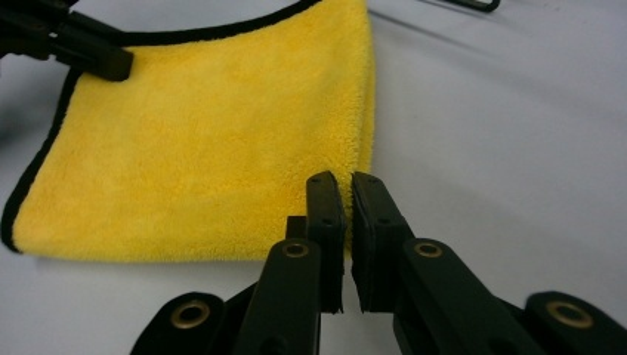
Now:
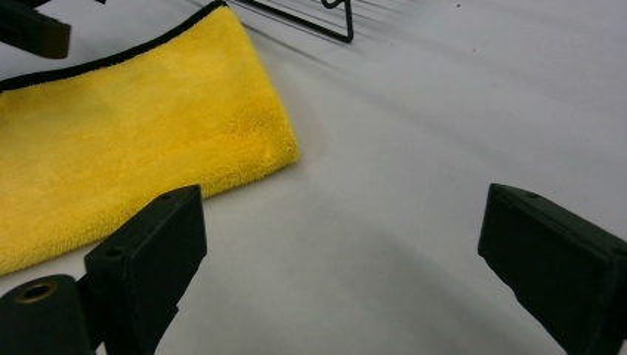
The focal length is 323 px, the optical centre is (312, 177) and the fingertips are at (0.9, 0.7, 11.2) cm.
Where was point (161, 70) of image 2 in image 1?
[258, 63]
